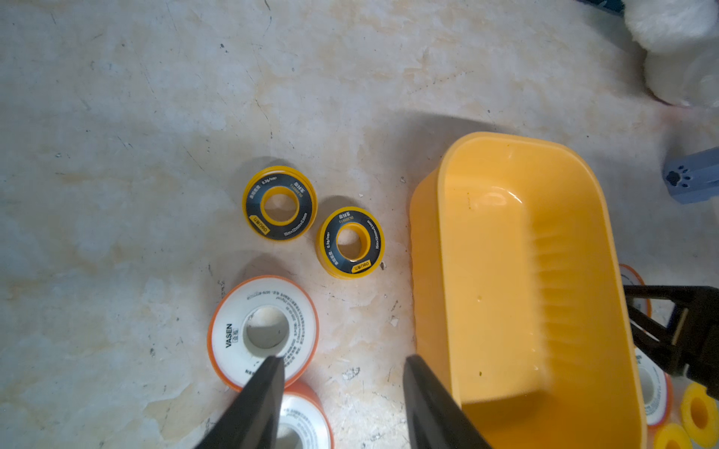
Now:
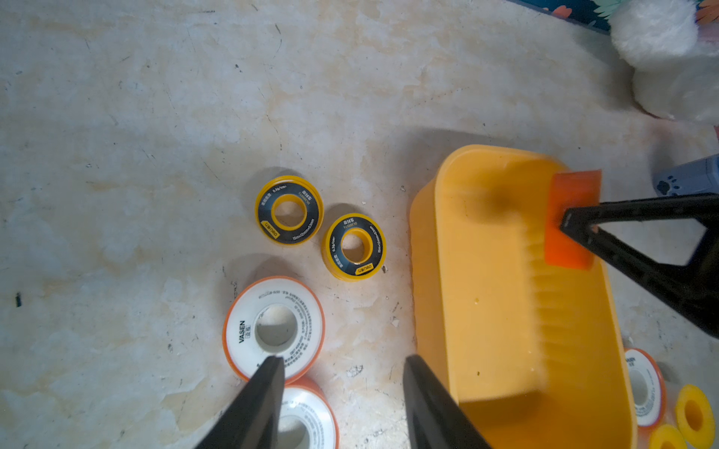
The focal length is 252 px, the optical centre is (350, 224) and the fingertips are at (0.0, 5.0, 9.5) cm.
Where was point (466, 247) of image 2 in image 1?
[470, 242]
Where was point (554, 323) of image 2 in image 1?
[559, 321]
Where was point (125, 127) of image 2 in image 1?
[98, 113]
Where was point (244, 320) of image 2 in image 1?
[232, 323]
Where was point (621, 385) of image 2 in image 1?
[630, 383]
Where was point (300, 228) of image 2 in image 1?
[292, 223]
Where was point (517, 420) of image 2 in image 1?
[520, 420]
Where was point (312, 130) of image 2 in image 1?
[305, 117]
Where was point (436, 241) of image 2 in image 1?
[439, 237]
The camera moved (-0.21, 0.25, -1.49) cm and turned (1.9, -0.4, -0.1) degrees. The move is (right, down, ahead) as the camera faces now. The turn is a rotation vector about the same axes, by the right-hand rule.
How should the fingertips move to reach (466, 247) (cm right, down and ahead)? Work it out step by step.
Same point in image 1: (470, 242)
Lens distortion: small
With the camera's turn undone = (470, 242) rotated by (-1.9, 0.4, 0.1) degrees = (472, 251)
Parallax in x = 472 − 466 = 6 px, too small to triangulate
Estimated depth ≈ 25.6 cm
Right of the camera ≈ 11.9 cm
Down from the camera ≈ 2.1 cm
Offset = (right, down, depth) − fingertips = (11.9, 2.1, 25.6) − (0.0, 5.0, 9.5) = (11.9, -2.9, 16.1) cm
Would closing now pinch that exact spot? no
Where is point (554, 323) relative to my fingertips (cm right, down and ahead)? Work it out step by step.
Same point in image 1: (559, 321)
Lens distortion: small
With the camera's turn undone = (559, 321) rotated by (-1.9, 0.4, 0.1) degrees = (565, 332)
Parallax in x = 565 − 554 = 11 px
Pixels from centre = 565 − 350 = 215 px
Depth = (focal length × move right − pixels from centre × move ahead) ÷ parallax = (252 × (-0.21) − 215 × (-1.49)) ÷ 11 = (-52.92 − (-320.35)) ÷ 11 = 267.43 ÷ 11 = 24.3 cm
Right of the camera ≈ 19.8 cm
Down from the camera ≈ 9.0 cm
Offset = (right, down, depth) − fingertips = (19.8, 9.0, 24.3) − (0.0, 5.0, 9.5) = (19.8, 4.0, 14.8) cm
Would closing now pinch that exact spot? no
